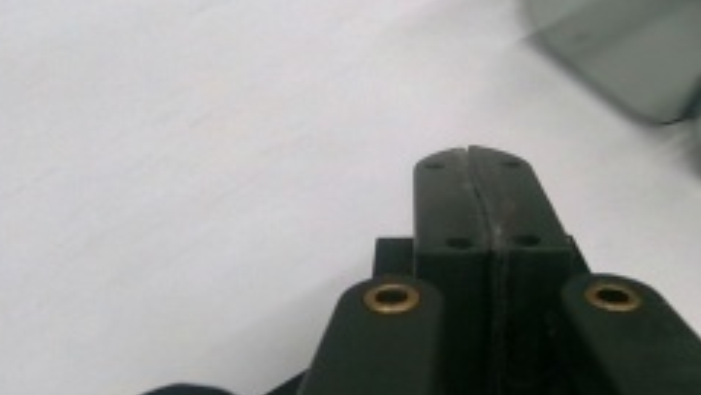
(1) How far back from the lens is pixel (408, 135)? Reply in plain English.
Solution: Pixel (408, 135) sits 166 millimeters from the camera.
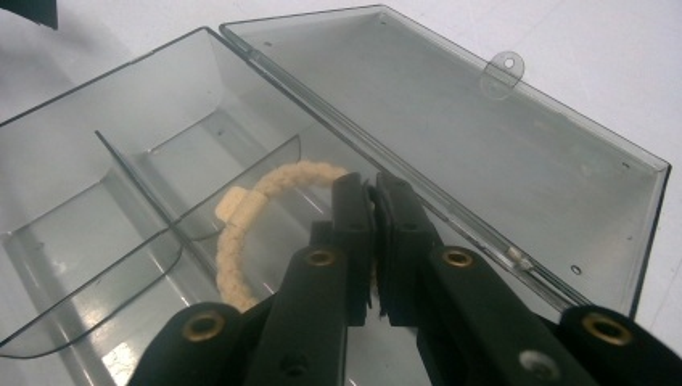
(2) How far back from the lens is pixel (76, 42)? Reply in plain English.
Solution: Pixel (76, 42) sits 208 millimeters from the camera.
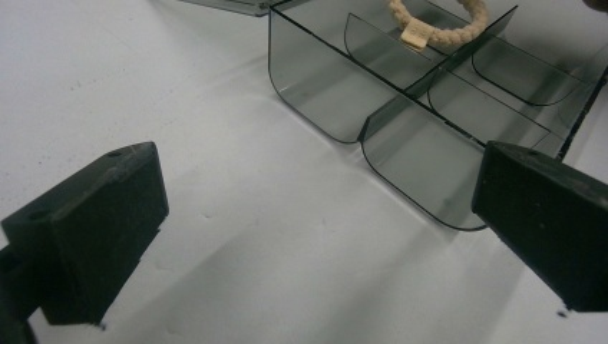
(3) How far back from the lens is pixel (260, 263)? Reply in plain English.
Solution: Pixel (260, 263) sits 113 millimeters from the camera.
